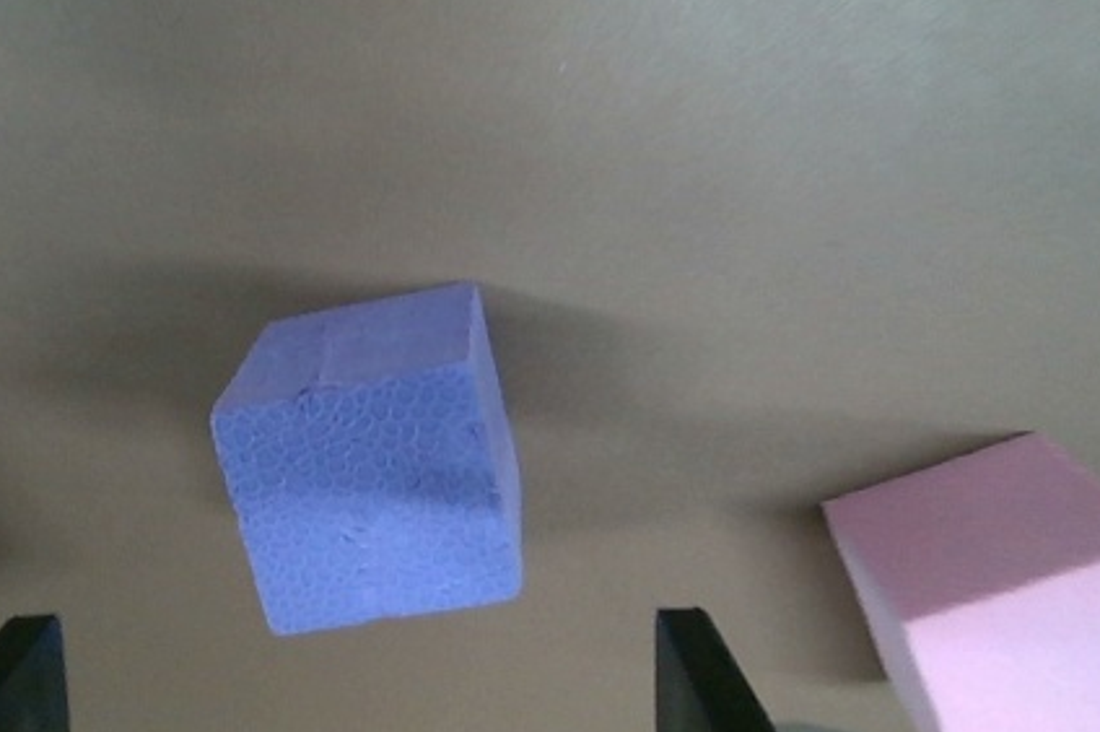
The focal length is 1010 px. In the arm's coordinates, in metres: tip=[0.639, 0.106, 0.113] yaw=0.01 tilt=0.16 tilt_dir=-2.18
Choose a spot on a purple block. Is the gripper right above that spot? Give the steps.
Purple block: pixel (361, 429)
Where the gripper would land: (400, 468)
Gap right in the image ≈ -0.008 m
Gap up in the image ≈ 0.009 m
Image right, in the arm's axes = (cos(yaw), sin(yaw)) = (cos(0.01), sin(0.01)) = (1.000, 0.010)
Image up, in the arm's axes = (-sin(yaw), cos(yaw)) = (-0.010, 1.000)
Move = gap right × image right + gap up × image up = -0.008 × (1.000, 0.010) + 0.009 × (-0.010, 1.000) = (-0.008, 0.009) m
Goal = tip + move = (0.639, 0.106) + (-0.008, 0.009) = (0.631, 0.115) m
Length of the move = √((-0.008)² + 0.009²) = 0.012 m
Lined up (within 0.02 m)? 0.012 < 0.02, so yes
